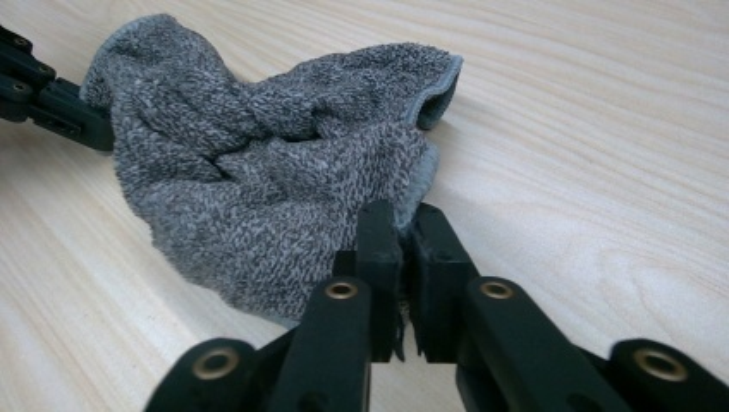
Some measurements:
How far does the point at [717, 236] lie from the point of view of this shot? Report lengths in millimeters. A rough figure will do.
Approx. 157 millimetres
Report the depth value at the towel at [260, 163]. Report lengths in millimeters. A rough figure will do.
Approx. 167 millimetres
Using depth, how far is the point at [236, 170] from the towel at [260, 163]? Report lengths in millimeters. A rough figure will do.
Approx. 12 millimetres
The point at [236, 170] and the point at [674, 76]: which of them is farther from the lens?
The point at [674, 76]
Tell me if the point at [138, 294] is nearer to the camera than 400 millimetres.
Yes
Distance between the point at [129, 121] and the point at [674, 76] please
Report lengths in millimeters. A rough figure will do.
Approx. 275 millimetres
